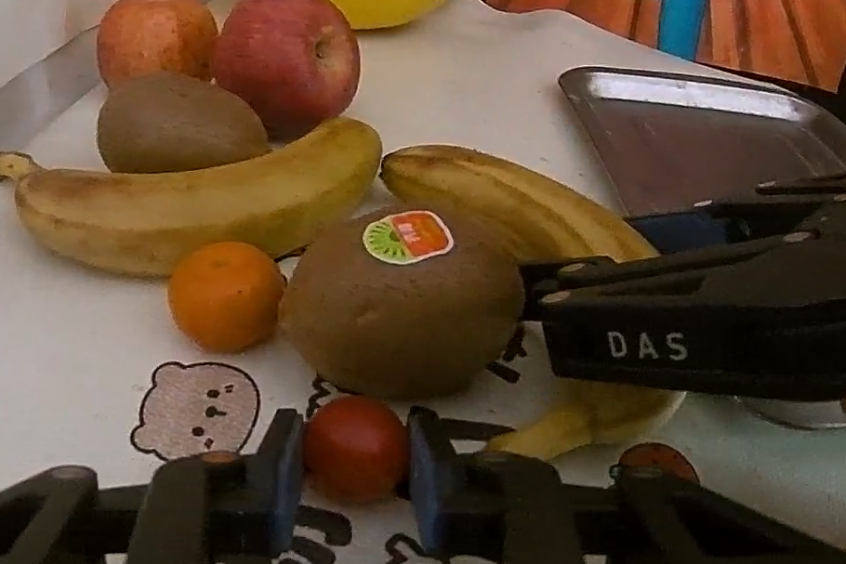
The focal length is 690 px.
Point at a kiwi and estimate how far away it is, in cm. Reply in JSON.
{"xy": [403, 303], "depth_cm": 16.5}
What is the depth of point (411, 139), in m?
0.33
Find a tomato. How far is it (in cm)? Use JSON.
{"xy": [356, 447], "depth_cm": 14.8}
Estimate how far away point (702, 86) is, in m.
0.41
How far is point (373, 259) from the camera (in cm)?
16.8
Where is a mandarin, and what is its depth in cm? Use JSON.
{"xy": [226, 295], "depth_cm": 19.4}
